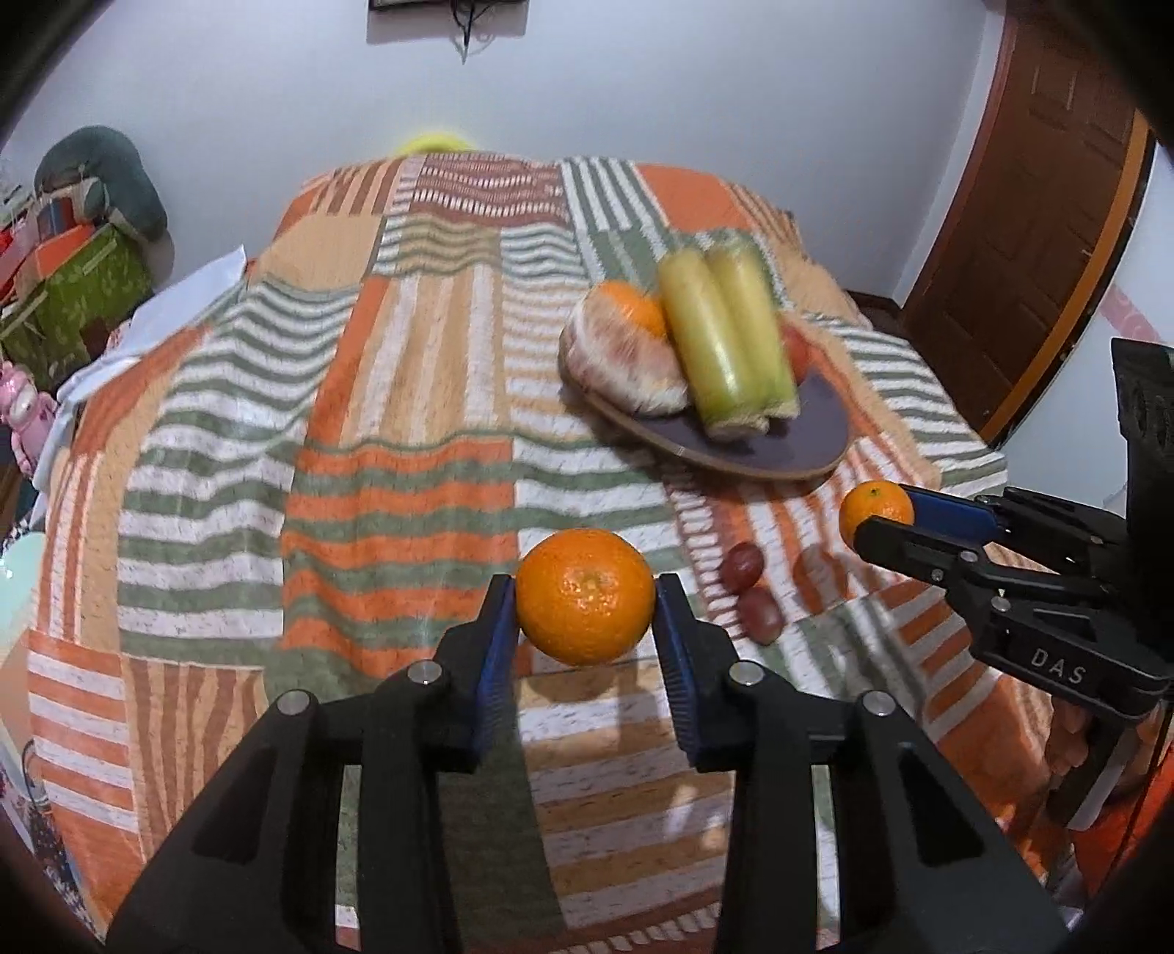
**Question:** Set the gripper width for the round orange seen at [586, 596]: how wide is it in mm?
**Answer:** The width of the round orange seen at [586, 596] is 35 millimetres.

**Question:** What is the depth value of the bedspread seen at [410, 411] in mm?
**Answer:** Looking through the camera, the bedspread seen at [410, 411] is about 228 millimetres away.

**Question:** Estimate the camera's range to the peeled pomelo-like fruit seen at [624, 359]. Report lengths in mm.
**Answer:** The range from the camera to the peeled pomelo-like fruit seen at [624, 359] is 223 millimetres.

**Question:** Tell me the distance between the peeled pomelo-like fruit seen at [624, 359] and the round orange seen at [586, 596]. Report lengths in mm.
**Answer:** The straight-line distance between the peeled pomelo-like fruit seen at [624, 359] and the round orange seen at [586, 596] is 149 millimetres.

